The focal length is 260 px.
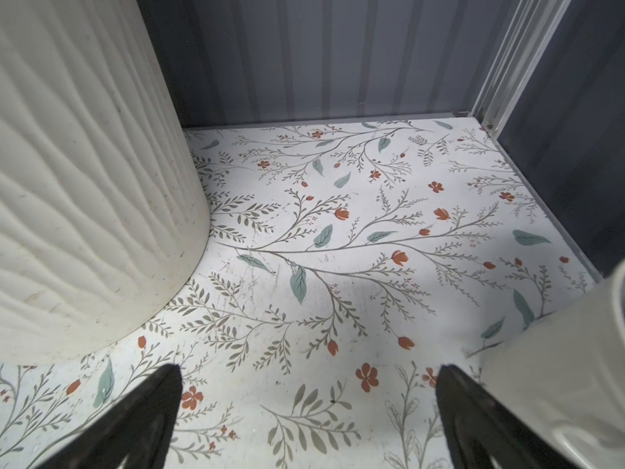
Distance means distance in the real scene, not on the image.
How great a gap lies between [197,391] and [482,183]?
13.53 inches

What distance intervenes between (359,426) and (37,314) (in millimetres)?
208

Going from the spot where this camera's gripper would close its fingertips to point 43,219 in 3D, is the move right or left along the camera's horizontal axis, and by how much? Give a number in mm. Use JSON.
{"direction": "left", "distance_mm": 128}

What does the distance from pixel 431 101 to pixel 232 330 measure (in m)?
0.424

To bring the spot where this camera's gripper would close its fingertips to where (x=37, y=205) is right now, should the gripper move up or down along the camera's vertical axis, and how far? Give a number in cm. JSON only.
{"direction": "up", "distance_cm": 6.1}

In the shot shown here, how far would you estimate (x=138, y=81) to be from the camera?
0.496ft

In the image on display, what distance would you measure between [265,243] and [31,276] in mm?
165

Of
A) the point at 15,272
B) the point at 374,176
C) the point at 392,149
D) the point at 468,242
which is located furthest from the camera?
the point at 392,149

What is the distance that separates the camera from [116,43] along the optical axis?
13.3 centimetres

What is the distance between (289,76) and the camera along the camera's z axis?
1.246ft

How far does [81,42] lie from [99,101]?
2.3cm

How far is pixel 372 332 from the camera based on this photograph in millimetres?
212

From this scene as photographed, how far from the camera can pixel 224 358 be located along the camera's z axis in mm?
205

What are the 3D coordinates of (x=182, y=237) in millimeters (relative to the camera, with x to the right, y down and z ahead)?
(-109, 2, 219)

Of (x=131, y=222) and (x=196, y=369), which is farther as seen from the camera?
(x=196, y=369)

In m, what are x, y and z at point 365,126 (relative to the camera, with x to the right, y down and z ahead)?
(0.078, -0.149, 0.383)

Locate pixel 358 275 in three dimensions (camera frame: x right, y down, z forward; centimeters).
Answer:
(4.1, 3.5, 24.2)

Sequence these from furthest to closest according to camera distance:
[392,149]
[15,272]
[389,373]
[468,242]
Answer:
[392,149] → [468,242] → [389,373] → [15,272]

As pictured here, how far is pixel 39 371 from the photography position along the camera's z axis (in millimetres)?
202

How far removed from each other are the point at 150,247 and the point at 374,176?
0.799 feet

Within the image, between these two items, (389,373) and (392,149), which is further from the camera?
(392,149)

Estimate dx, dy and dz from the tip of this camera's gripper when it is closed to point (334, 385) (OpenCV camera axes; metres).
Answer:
(0.018, 0.053, 0.096)

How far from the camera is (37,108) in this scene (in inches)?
4.18

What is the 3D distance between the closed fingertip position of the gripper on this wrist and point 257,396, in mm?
117

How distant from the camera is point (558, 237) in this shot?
26.0 centimetres

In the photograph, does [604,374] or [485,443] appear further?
[604,374]

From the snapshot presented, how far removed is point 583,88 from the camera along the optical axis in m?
0.287
